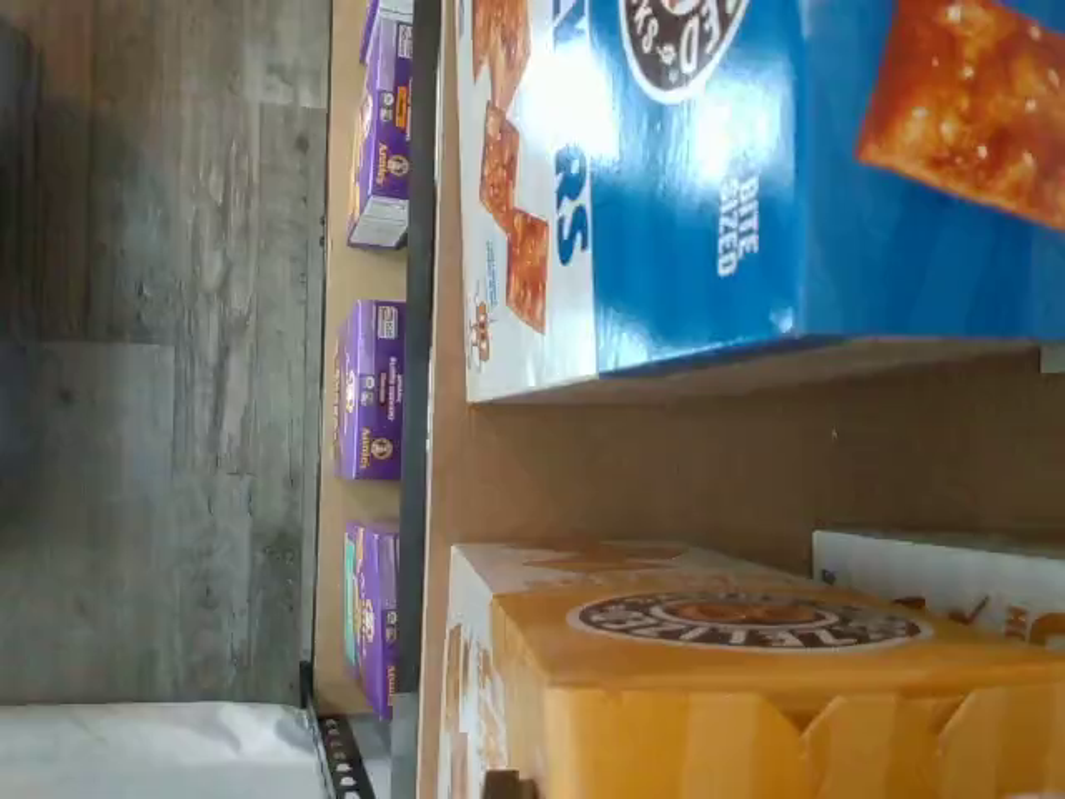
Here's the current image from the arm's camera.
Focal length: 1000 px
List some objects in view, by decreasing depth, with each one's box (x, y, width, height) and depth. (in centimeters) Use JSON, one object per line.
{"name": "purple snack box", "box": [348, 15, 65, 233], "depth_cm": 79.9}
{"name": "purple snack box", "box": [348, 524, 50, 197], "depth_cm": 77.6}
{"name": "purple snack box", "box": [334, 300, 70, 179], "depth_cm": 76.9}
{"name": "white box", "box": [812, 531, 253, 120], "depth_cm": 25.9}
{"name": "blue snack box", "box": [454, 0, 611, 401], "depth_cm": 17.2}

